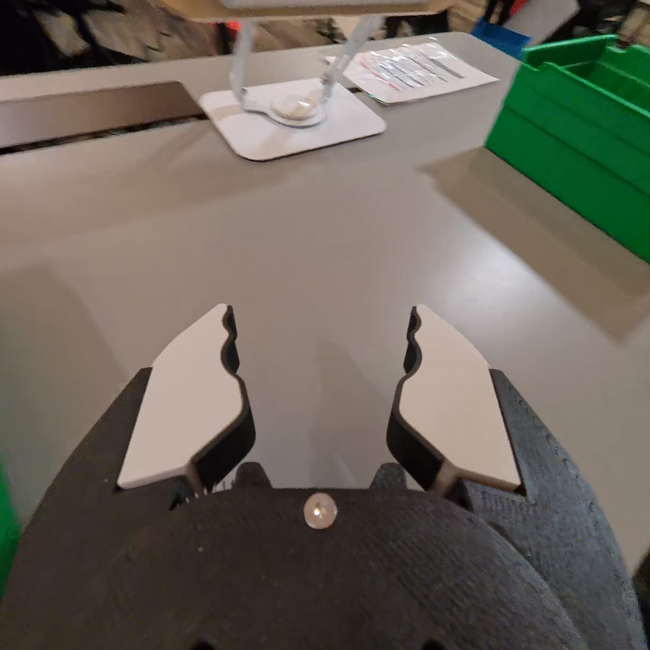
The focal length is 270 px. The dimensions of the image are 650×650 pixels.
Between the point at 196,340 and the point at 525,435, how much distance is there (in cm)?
10.4

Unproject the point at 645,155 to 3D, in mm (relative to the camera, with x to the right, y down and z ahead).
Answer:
(325, -171, 276)

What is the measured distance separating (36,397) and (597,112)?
567 mm

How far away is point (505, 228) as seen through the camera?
0.32 meters

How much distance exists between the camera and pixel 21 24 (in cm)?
127.0

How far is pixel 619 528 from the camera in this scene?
0.593 ft

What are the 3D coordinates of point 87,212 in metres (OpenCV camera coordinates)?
(-0.230, -0.109, 0.265)

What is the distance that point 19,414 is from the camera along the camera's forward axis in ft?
0.58

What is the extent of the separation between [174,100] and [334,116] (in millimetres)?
222

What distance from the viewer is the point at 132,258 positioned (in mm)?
245

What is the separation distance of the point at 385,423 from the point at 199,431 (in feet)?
0.52

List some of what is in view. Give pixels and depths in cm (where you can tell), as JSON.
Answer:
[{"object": "green plastic bin", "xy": [577, 147], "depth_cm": 31.8}, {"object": "grey table", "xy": [316, 228], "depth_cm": 28.7}, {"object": "clear sleeve", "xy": [418, 70]}]

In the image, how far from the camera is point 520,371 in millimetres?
230

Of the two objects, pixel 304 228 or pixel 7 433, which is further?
pixel 304 228

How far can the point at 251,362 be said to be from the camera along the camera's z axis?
211mm

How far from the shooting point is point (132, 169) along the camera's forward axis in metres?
0.30

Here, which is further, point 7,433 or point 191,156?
point 191,156

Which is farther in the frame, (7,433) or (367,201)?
(367,201)
